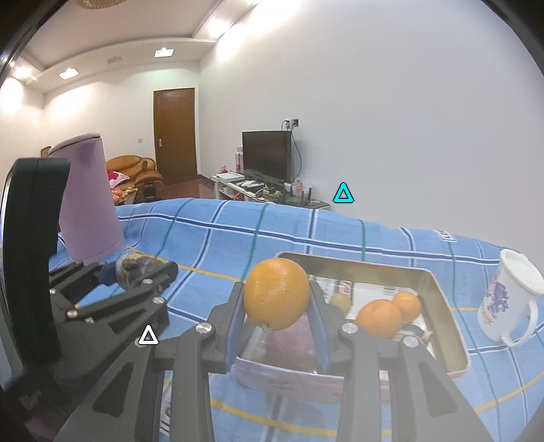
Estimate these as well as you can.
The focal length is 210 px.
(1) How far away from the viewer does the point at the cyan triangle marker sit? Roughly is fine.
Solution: 144 cm.
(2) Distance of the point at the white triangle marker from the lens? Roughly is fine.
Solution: 9 cm.
